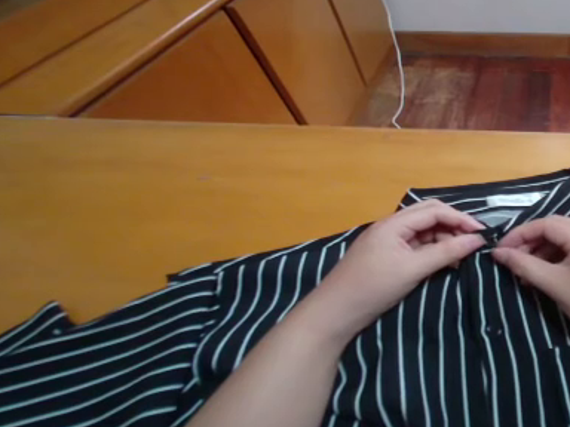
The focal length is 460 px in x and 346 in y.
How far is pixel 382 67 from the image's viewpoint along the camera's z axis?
1.560 metres

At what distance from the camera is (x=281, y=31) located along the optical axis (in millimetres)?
1081

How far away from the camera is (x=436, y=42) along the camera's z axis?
5.309 feet

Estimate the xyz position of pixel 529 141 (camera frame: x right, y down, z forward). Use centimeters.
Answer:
(24.2, -9.0, 44.6)

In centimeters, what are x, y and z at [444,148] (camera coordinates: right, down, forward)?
(15.4, -8.4, 48.0)

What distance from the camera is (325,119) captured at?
1.377 meters

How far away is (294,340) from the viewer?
1.132 ft

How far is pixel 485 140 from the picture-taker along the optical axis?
0.470m

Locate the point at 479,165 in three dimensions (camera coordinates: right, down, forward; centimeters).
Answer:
(17.9, -5.4, 44.3)

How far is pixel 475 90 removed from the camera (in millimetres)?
1490

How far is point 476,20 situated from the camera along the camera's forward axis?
4.802 ft

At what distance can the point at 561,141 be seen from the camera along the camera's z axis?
0.431m
